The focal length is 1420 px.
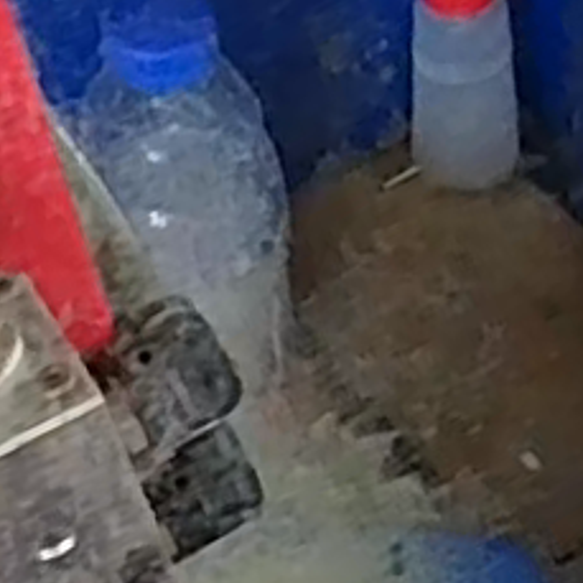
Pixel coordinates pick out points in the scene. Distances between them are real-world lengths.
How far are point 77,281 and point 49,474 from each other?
0.133 ft

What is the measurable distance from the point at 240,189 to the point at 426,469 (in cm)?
14.2

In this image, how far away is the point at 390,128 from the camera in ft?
2.343

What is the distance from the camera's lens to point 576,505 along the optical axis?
573 millimetres

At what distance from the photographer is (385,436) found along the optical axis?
1.989 feet

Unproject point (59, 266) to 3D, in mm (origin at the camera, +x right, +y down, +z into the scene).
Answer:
(-41, -4, 257)

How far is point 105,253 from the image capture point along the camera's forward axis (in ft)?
0.930

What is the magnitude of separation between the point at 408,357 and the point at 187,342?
371 mm

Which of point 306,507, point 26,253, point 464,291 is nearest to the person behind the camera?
point 26,253

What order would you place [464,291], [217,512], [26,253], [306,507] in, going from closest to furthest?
1. [26,253]
2. [217,512]
3. [306,507]
4. [464,291]

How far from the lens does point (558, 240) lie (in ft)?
2.181

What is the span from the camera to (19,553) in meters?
0.248

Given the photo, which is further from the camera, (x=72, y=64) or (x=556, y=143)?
(x=556, y=143)

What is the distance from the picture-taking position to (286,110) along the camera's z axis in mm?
669

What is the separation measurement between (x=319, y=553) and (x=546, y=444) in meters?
0.109

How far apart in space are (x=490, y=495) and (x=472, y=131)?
7.32 inches

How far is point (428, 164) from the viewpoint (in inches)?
27.38

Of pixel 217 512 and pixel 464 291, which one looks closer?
pixel 217 512

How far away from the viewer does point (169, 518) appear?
287mm

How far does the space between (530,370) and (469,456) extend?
0.170ft

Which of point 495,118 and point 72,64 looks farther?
point 495,118

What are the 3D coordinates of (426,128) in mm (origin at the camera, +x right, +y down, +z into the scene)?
(65, -78, 688)

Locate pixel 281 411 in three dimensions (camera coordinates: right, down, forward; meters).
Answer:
(-0.004, 0.052, 0.620)
